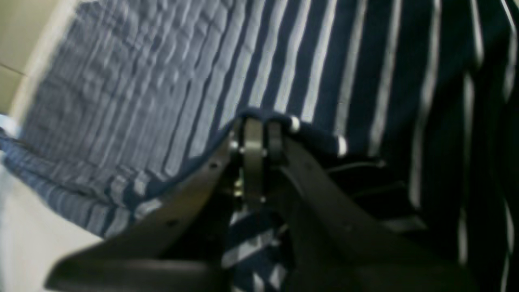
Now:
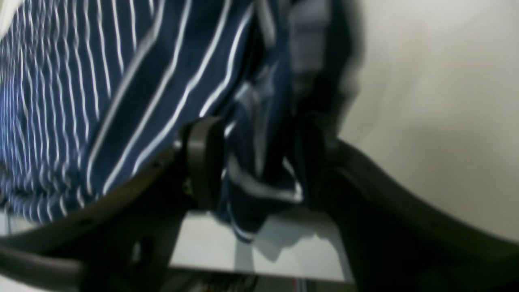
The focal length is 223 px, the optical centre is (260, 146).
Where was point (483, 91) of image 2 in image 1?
out of view
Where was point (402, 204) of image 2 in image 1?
on the gripper
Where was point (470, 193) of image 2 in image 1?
out of view
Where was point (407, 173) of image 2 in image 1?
out of view
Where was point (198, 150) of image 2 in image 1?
moved
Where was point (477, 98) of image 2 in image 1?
out of view
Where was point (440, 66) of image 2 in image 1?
out of view
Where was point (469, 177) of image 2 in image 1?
out of view
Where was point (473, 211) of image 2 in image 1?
out of view
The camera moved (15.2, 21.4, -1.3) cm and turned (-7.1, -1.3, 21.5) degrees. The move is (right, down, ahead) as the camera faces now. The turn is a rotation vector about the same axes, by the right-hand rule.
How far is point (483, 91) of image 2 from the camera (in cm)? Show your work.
Same point in image 1: out of view, so can't triangulate
Depth by eye ≈ 9.7 cm
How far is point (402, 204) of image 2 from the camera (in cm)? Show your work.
Same point in image 1: it moves with the camera, so can't triangulate
Depth by eye ≈ 5.8 cm
